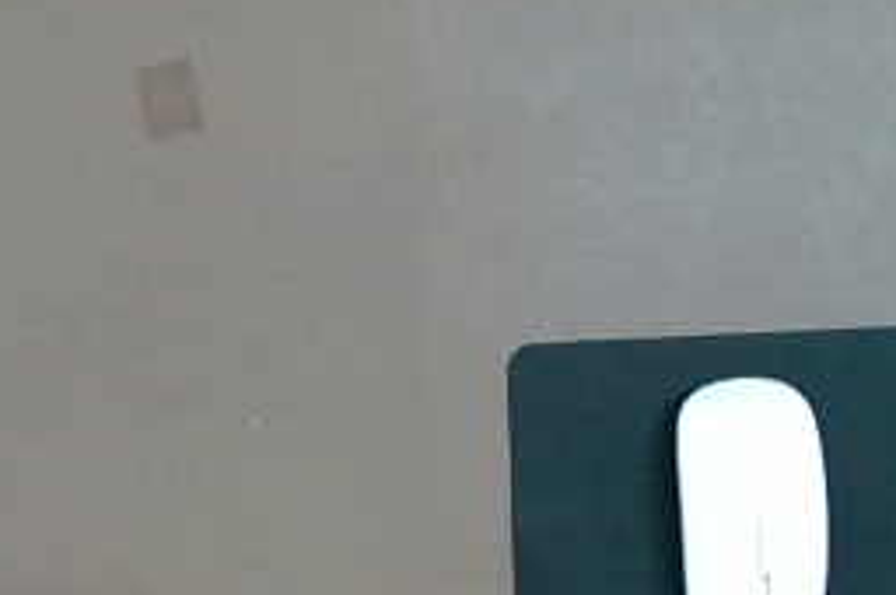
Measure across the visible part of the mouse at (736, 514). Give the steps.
True span ≈ 5.9 cm
Endpoints: (680, 518), (826, 509)
Span in the image = √((826 - 680)² + (518 - 509)²) = 146 px
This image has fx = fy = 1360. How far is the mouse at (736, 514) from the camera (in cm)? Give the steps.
Depth = focal length · true span / span in the image = 1360 · 5.9 / 146 = 55.0 cm
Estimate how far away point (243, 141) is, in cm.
55.4
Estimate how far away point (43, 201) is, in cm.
55.9
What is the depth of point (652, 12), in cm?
54.2
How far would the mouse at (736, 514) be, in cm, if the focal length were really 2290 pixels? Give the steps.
Depth = focal length · true span / span in the image = 2290 · 5.9 / 146 = 92.5 cm
